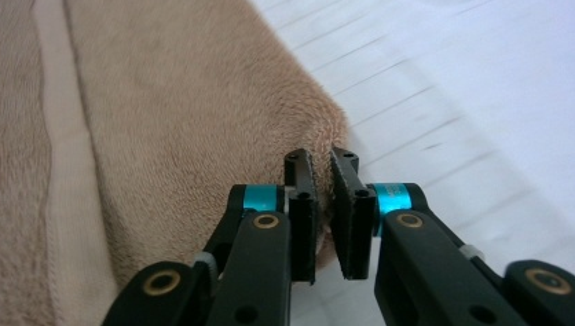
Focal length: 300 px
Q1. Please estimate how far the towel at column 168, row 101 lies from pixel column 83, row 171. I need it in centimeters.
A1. 5.9 cm

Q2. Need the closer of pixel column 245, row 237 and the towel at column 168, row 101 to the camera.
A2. pixel column 245, row 237

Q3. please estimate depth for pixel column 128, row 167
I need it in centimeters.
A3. 15.4 cm

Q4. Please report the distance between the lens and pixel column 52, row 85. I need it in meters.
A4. 0.198 m

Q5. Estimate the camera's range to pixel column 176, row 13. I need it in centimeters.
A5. 20.6 cm

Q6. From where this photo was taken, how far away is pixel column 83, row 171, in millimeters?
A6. 160 mm

